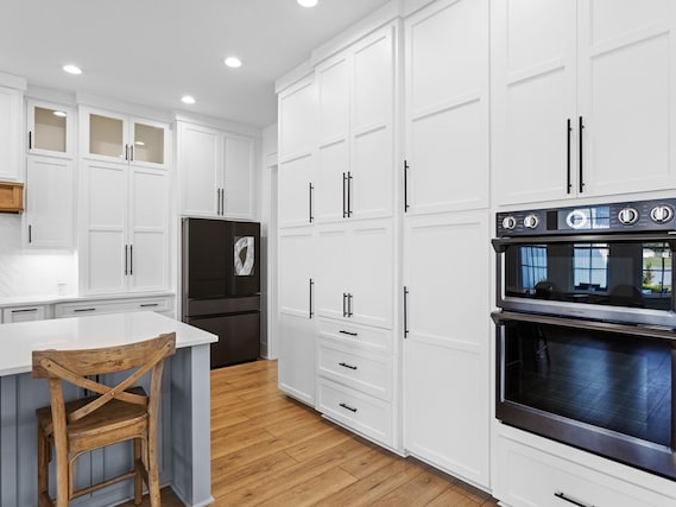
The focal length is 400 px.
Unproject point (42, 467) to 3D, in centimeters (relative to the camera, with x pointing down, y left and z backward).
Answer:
(94, 130, -180)

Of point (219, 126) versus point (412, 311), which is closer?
point (412, 311)

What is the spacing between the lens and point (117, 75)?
12.4 feet

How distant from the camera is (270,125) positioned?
16.9ft

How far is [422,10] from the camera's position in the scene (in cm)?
240

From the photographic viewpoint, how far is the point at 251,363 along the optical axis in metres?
4.85

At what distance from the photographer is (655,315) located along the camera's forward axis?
147 centimetres

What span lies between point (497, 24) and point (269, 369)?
12.9 feet

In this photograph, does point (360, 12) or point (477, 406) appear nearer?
point (477, 406)

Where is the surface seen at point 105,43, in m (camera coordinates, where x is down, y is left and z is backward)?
(-1.65, 1.82, -3.18)

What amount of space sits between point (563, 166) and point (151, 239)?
426 cm

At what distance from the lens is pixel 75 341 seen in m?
2.00

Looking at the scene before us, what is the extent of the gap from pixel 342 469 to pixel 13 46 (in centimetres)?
407

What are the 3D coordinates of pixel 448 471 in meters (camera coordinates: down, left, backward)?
(1.26, -0.64, -2.25)

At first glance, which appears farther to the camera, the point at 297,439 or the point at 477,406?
the point at 297,439

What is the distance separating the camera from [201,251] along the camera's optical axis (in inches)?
181

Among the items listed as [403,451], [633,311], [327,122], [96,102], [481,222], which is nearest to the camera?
[633,311]

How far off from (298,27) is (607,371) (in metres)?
2.87

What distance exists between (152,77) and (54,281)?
2407 mm

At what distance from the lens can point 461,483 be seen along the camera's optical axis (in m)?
2.22

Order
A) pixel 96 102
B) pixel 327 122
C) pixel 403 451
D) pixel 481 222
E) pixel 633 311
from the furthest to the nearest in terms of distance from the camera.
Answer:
pixel 96 102, pixel 327 122, pixel 403 451, pixel 481 222, pixel 633 311

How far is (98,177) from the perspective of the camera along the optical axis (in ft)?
14.1

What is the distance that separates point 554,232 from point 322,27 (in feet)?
7.26
